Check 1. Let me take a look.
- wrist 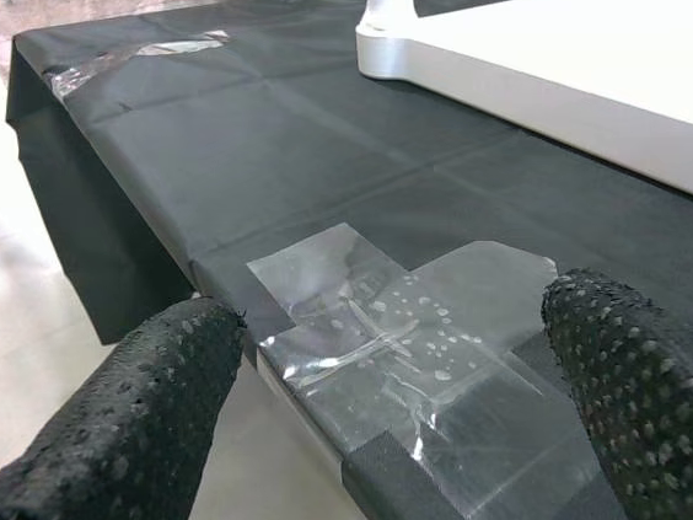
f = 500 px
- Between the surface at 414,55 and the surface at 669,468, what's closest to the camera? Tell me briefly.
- The surface at 669,468.
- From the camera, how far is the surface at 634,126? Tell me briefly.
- It's 25.0 cm away.
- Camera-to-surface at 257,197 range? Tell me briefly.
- Its depth is about 23.6 cm.
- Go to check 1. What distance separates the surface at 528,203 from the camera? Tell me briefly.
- It's roughly 22.4 cm from the lens.
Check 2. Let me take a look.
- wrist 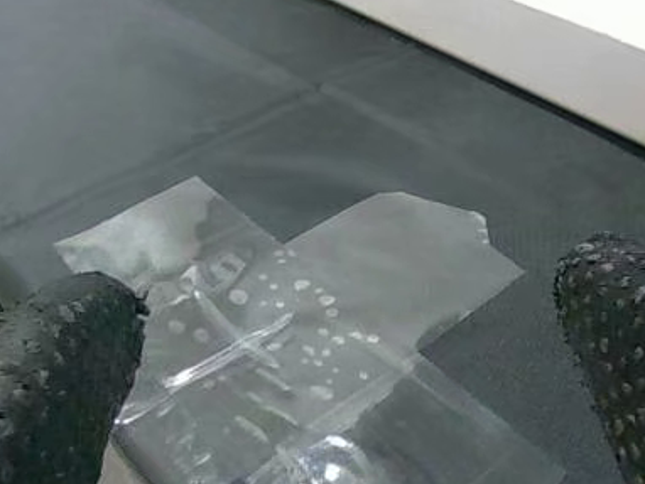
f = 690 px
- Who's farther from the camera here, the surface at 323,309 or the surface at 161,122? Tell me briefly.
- The surface at 161,122 is deeper.
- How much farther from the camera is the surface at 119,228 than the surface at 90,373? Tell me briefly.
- Roughly 11.3 cm farther from the camera.
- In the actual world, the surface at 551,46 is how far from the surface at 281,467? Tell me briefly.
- Close to 18.5 cm.
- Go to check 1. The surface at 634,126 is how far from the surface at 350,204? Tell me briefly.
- I'd say 15.2 cm.
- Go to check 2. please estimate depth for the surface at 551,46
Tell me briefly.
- Estimated at 25.0 cm.
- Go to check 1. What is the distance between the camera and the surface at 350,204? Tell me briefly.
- About 22.8 cm.
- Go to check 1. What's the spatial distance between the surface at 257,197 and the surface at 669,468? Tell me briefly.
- Roughly 20.0 cm in a straight line.
